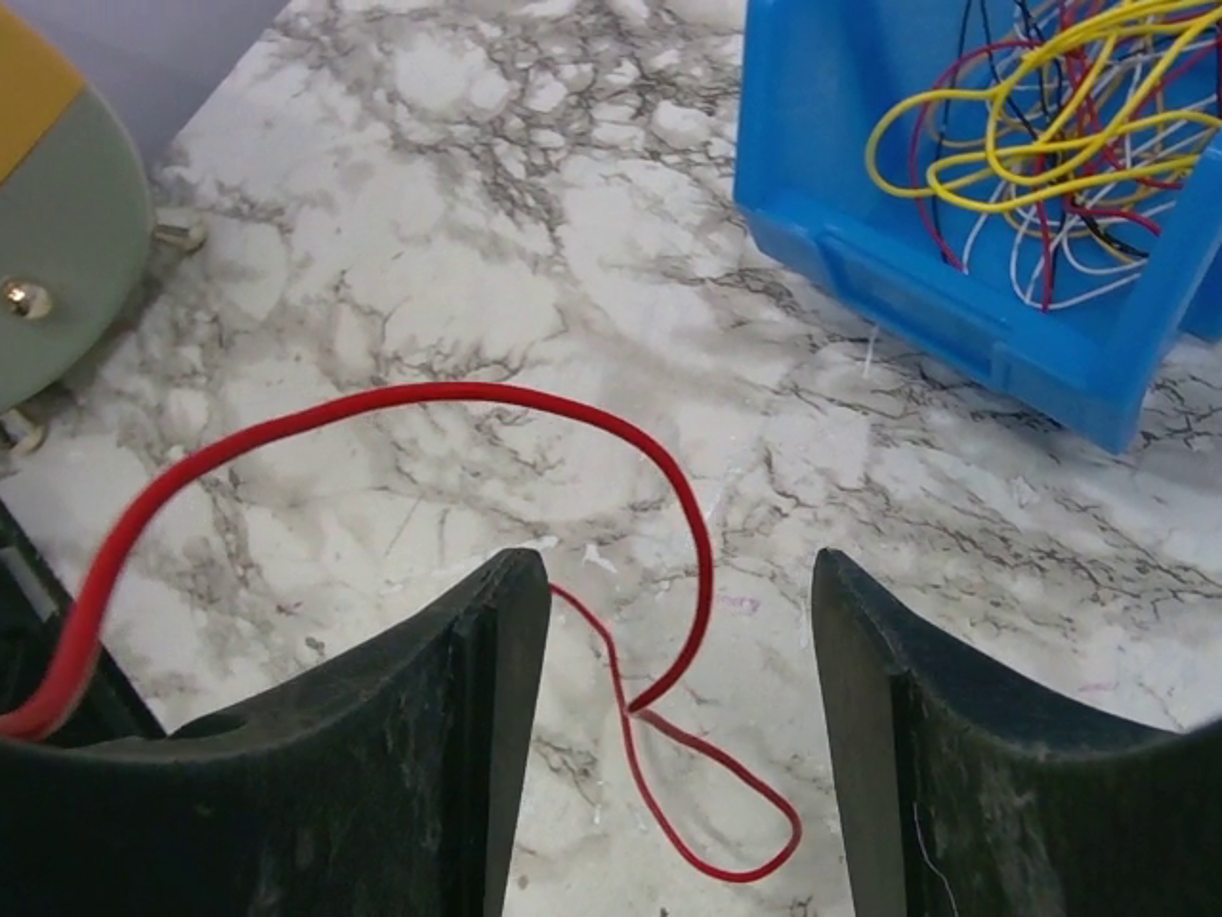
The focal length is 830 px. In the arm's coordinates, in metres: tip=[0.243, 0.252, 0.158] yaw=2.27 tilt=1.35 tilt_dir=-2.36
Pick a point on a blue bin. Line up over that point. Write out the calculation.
Blue bin: at (844, 56)
Spot straight below the gripper: (842, 707)
Gap right in the image ~ 0.034 m
Gap up in the image ~ 0.196 m
Image right, in the arm's axes = (cos(yaw), sin(yaw)) = (cos(2.27), sin(2.27)) = (-0.644, 0.765)
Image up, in the arm's axes = (-sin(yaw), cos(yaw)) = (-0.765, -0.644)
Move = gap right * image right + gap up * image up = 0.034 * (-0.644, 0.765) + 0.196 * (-0.765, -0.644) = (-0.172, -0.100) m
Target = tip + move = (0.243, 0.252) + (-0.172, -0.100) = (0.071, 0.152) m
Length of the move = sqrt((-0.172)**2 + (-0.100)**2) = 0.199 m
Lined up already (within 0.02 m)? 0.199 >= 0.02, so no
